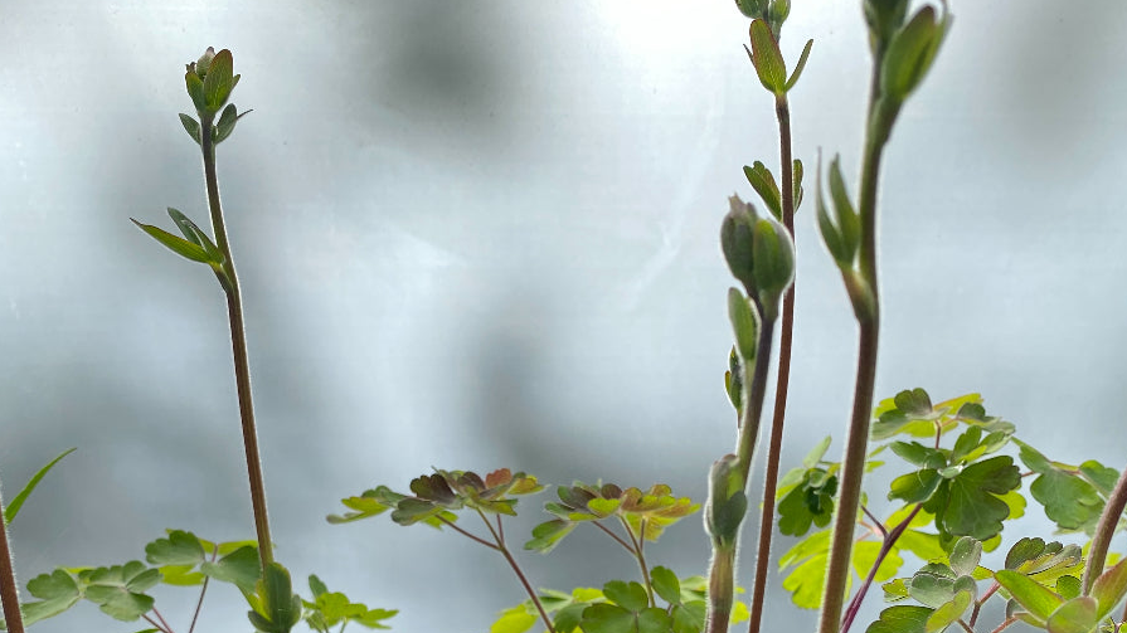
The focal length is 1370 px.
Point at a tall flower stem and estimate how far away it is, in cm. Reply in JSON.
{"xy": [252, 453], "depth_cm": 37.7}
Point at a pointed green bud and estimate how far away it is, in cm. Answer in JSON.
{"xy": [758, 256], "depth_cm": 25.1}
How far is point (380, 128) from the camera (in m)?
0.544
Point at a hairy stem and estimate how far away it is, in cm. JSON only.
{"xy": [773, 451], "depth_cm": 34.5}
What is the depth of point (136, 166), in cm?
54.9
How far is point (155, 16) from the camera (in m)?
0.527
